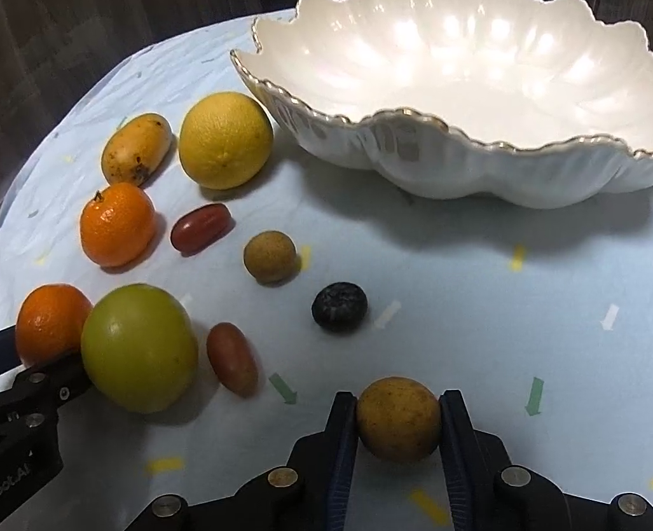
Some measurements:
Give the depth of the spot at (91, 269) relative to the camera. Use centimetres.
20.5 centimetres
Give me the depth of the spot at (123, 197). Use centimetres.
18.7 centimetres
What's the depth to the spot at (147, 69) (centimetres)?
38.1 centimetres
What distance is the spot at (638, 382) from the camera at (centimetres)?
11.3 centimetres
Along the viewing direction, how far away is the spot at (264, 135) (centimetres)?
20.1 centimetres
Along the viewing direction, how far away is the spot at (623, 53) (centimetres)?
19.6 centimetres
